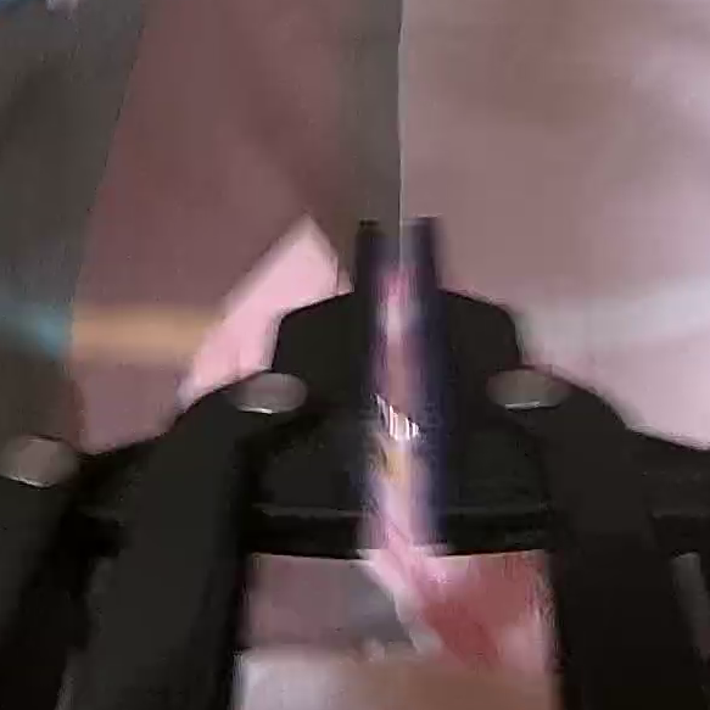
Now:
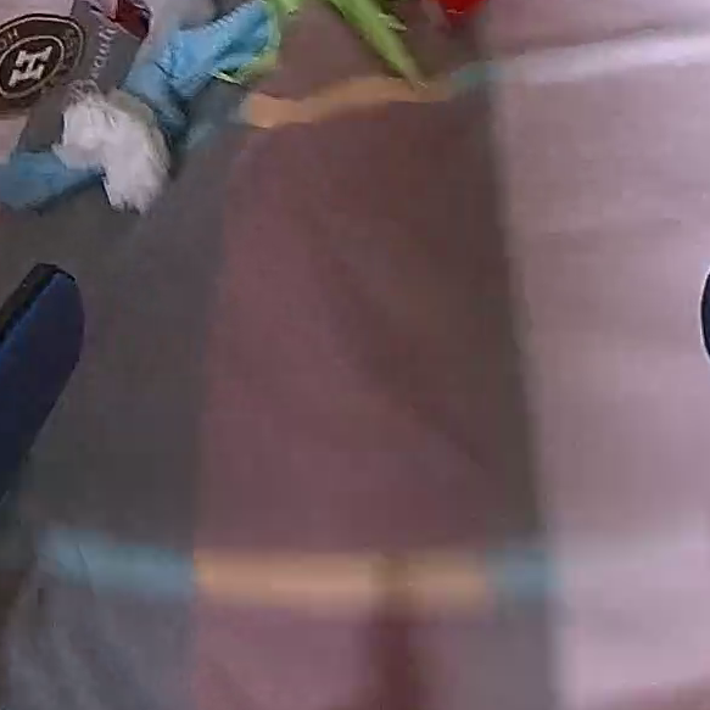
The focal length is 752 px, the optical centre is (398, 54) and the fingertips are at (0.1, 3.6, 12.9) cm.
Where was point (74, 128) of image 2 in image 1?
out of view
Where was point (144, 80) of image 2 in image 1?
out of view
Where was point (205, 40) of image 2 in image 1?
out of view
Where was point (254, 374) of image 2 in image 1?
[151, 148]
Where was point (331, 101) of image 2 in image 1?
out of view
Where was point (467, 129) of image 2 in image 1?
out of view
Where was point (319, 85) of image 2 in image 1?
out of view
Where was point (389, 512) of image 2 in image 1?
[250, 265]
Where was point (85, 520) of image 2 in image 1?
out of view
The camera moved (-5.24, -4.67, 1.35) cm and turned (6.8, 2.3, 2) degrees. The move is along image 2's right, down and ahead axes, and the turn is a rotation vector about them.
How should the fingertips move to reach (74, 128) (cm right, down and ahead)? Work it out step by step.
In image 1: out of view, so can't triangulate
Depth ≈ 29.7 cm
Right of the camera ≈ -13.8 cm
Down from the camera ≈ 3.2 cm
From the fingertips = (right, down, depth) − fingertips = (-13.8, 3.2, 29.7) − (0.1, 3.6, 12.9) = (-13.9, -0.4, 16.8) cm
Between the fingers? no
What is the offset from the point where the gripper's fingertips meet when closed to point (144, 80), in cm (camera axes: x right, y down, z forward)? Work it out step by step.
In image 1: out of view, so can't triangulate
Depth ≈ 34.3 cm
Right of the camera ≈ -12.1 cm
Down from the camera ≈ 1.3 cm
From the fingertips = (right, down, depth) − fingertips = (-12.1, 1.3, 34.3) − (0.1, 3.6, 12.9) = (-12.2, -2.3, 21.4) cm
Between the fingers? no
